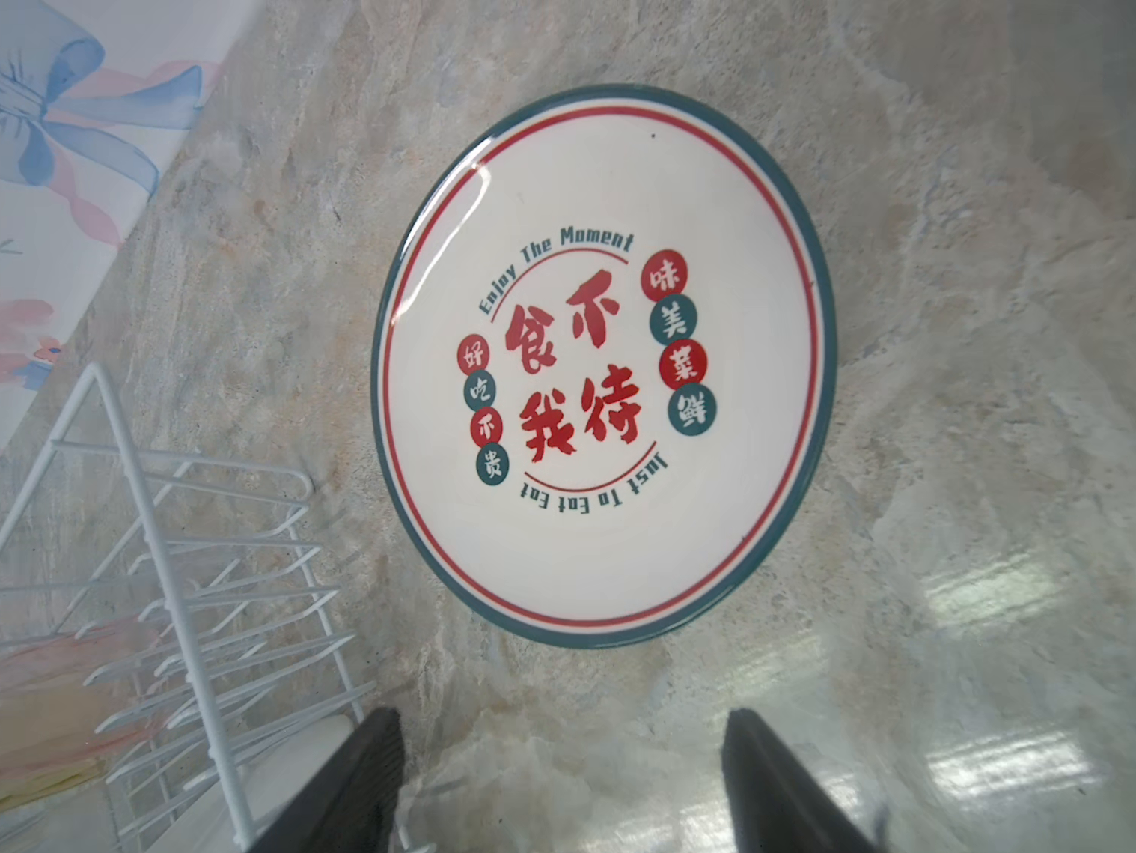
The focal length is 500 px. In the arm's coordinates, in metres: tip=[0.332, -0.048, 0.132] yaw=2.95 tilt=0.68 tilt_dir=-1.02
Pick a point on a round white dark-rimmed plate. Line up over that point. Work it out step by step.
Round white dark-rimmed plate: at (602, 369)
Where the gripper would land: (682, 609)
Error right in the picture ≈ -0.035 m
Error up in the picture ≈ 0.083 m
Picture right, in the arm's axes = (cos(yaw), sin(yaw)) = (cos(2.95), sin(2.95)) = (-0.982, 0.190)
Picture up, in the arm's axes = (-sin(yaw), cos(yaw)) = (-0.190, -0.982)
Move = error right * picture right + error up * picture up = -0.035 * (-0.982, 0.190) + 0.083 * (-0.190, -0.982) = (0.019, -0.088) m
New position = tip + move = (0.332, -0.048) + (0.019, -0.088) = (0.351, -0.136) m
Length of the move = sqrt(0.019^2 + (-0.088)^2) = 0.090 m
Lined up before the move (within 0.02 m)? 0.090 >= 0.02, so no
